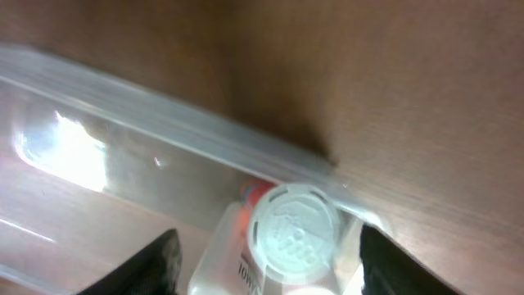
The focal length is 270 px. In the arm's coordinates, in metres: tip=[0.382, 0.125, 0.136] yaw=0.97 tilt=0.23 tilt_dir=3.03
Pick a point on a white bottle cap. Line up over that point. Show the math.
White bottle cap: pixel (293, 234)
Where the gripper would land: (267, 200)
Offset right in the image ≈ 0.014 m
Offset up in the image ≈ -0.016 m
Image right, in the arm's axes = (cos(yaw), sin(yaw)) = (cos(0.97), sin(0.97)) = (0.565, 0.825)
Image up, in the arm's axes = (-sin(yaw), cos(yaw)) = (-0.825, 0.565)
Move = offset right × image right + offset up × image up = 0.014 × (0.565, 0.825) + (-0.016) × (-0.825, 0.565) = (0.021, 0.003) m
New position = tip + move = (0.382, 0.125) + (0.021, 0.003) = (0.403, 0.128) m
Distance to move = √(0.021² + 0.003²) = 0.021 m
Lined up already (within 0.02 m)? 0.021 ≥ 0.02, so no
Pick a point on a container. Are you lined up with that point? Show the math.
Container: pixel (128, 166)
Where the gripper would land: (267, 200)
Offset right in the image ≈ -0.144 m
Offset up in the image ≈ -0.021 m (measured in the arm's xy plane; from this camera angle, the point appears above the landing spot)
Image right, in the arm's axes = (cos(yaw), sin(yaw)) = (cos(0.97), sin(0.97)) = (0.565, 0.825)
Image up, in the arm's axes = (-sin(yaw), cos(yaw)) = (-0.825, 0.565)
Move = offset right × image right + offset up × image up = -0.144 × (0.565, 0.825) + (-0.021) × (-0.825, 0.565) = (-0.064, -0.131) m
New position = tip + move = (0.382, 0.125) + (-0.064, -0.131) = (0.318, -0.006) m
Distance to move = √((-0.064)² + (-0.131)²) = 0.146 m
Lined up (within 0.02 m)? 0.146 ≥ 0.02, so no
